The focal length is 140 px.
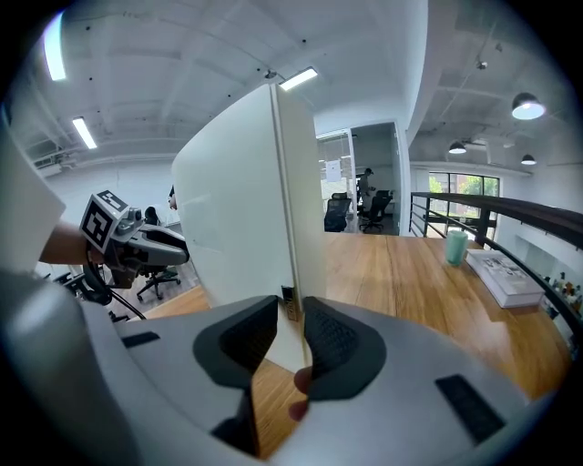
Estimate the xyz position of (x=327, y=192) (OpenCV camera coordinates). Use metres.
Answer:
(0.805, -0.810, 2.948)

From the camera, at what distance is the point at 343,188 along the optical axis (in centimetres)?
271.8

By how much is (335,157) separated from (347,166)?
0.317 m

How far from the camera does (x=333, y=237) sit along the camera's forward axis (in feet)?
2.425

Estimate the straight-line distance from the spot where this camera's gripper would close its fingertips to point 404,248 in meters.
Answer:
0.603

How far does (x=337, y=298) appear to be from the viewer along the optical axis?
31.4cm

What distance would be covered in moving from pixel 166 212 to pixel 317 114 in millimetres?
4808

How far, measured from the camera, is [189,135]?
336.0 cm

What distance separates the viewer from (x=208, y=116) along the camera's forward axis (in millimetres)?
2868

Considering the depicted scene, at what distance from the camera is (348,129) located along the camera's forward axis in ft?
7.586

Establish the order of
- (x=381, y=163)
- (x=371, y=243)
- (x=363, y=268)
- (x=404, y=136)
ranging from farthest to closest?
(x=381, y=163)
(x=404, y=136)
(x=371, y=243)
(x=363, y=268)

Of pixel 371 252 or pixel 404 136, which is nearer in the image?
pixel 371 252

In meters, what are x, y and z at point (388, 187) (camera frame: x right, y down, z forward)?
(3.436, -1.479, 4.159)

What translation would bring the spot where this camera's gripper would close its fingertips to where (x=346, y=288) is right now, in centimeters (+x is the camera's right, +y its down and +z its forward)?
(15.7, 10.8, 23.4)

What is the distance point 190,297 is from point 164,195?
15.128ft

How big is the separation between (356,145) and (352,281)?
18.012 ft

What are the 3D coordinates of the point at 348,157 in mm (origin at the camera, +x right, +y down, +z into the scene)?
(1160, -1460, 2487)

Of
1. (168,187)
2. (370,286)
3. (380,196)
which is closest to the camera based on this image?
(370,286)

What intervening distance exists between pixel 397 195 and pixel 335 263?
3.188 m

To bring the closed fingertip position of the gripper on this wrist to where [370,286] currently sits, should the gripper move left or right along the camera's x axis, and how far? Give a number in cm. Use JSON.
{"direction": "right", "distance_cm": 22.1}

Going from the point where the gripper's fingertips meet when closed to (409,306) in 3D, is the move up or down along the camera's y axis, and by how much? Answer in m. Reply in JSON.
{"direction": "down", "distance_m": 0.123}

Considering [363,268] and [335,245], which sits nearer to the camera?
[363,268]

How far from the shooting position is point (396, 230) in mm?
2627

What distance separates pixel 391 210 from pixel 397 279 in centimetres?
515.4

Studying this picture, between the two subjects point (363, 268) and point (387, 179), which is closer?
point (363, 268)

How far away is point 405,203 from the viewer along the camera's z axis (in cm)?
208.3

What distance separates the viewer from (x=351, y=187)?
2623mm
